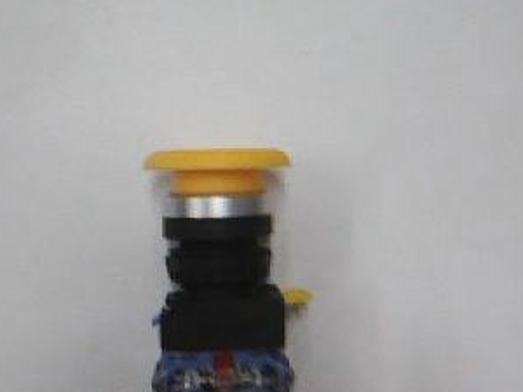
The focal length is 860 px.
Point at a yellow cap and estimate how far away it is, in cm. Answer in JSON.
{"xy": [203, 171], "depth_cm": 20.7}
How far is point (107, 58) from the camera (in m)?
0.235
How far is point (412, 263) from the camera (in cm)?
24.8
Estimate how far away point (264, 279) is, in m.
0.219
